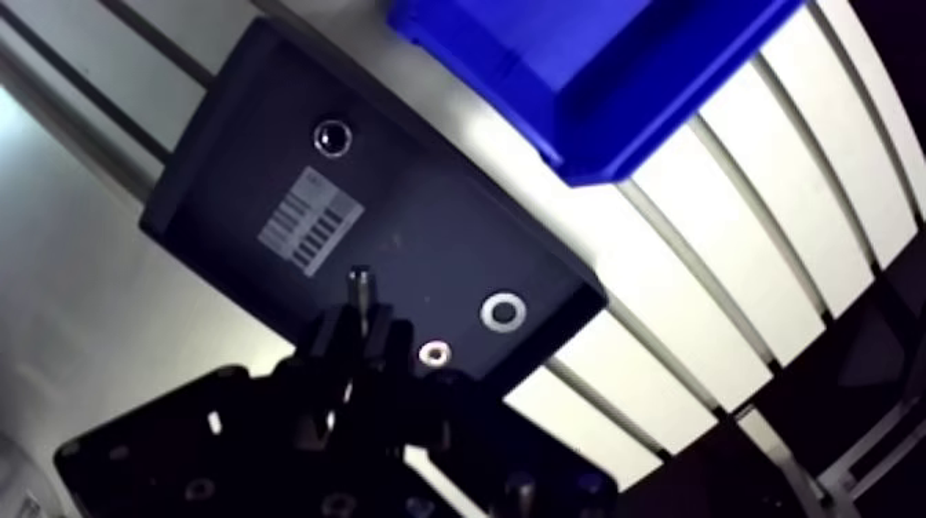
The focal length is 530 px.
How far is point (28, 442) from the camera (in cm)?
34.1
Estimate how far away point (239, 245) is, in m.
0.27
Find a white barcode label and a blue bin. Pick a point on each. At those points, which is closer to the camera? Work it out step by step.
White barcode label: at (316, 215), depth ≈ 25.7 cm
Blue bin: at (595, 70), depth ≈ 22.8 cm
Depths: 22.8 < 25.7
Closer to the camera: blue bin
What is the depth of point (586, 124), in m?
0.22
